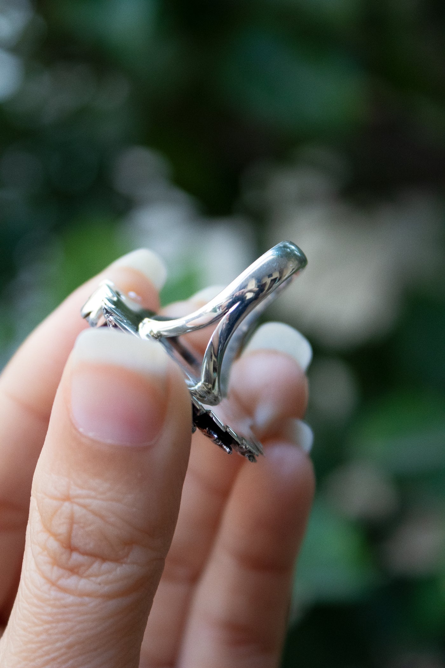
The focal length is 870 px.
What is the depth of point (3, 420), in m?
0.12
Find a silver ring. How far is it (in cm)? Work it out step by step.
Location: (219, 343)
Opposite edges: (177, 363), (301, 251)
Size in the image = √((301 − 177)² + (363 − 251)²) = 167 px
Actual size ≈ 2.1 cm
Distance = focal length × actual size ÷ size in the image = 870 × 2.1 ÷ 167 = 10.9 cm
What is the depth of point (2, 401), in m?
0.13
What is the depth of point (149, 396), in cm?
9.2
